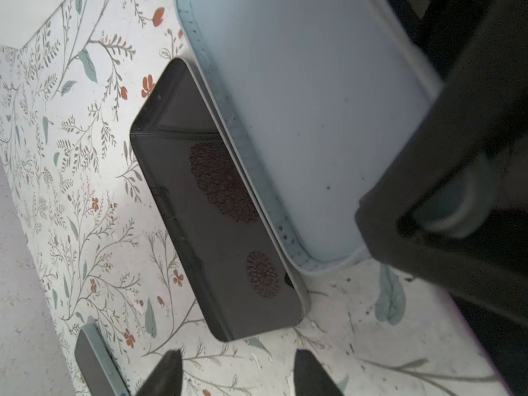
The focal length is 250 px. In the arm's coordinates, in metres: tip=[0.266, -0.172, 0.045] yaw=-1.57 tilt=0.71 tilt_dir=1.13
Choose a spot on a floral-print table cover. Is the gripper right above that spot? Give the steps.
Floral-print table cover: at (384, 331)
Where the gripper would land: (287, 318)
Offset right in the picture ≈ 0.042 m
Offset up in the picture ≈ 0.009 m (measured parallel to the ground, though from here the point appears below the landing spot)
Picture right, in the arm's axes = (cos(yaw), sin(yaw)) = (cos(-1.57), sin(-1.57)) = (0.001, -1.000)
Picture up, in the arm's axes = (-sin(yaw), cos(yaw)) = (1.000, 0.001)
Move = offset right · picture right + offset up · picture up = 0.042 · (0.001, -1.000) + 0.009 · (1.000, 0.001) = (0.009, -0.042) m
New position = tip + move = (0.266, -0.172) + (0.009, -0.042) = (0.275, -0.214) m
Distance to move = √(0.009² + (-0.042)²) = 0.043 m
Lined up (within 0.02 m)? 0.043 ≥ 0.02, so no
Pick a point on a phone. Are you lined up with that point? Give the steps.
Phone: at (108, 391)
Where the gripper would land: (287, 318)
Offset right in the picture ≈ -0.208 m
Offset up in the picture ≈ -0.155 m
Picture right, in the arm's axes = (cos(yaw), sin(yaw)) = (cos(-1.57), sin(-1.57)) = (0.001, -1.000)
Picture up, in the arm's axes = (-sin(yaw), cos(yaw)) = (1.000, 0.001)
Move = offset right · picture right + offset up · picture up = -0.208 · (0.001, -1.000) + (-0.155) · (1.000, 0.001) = (-0.155, 0.208) m
New position = tip + move = (0.266, -0.172) + (-0.155, 0.208) = (0.111, 0.036) m
Distance to move = √((-0.155)² + 0.208²) = 0.259 m
Lined up (within 0.02 m)? 0.259 ≥ 0.02, so no
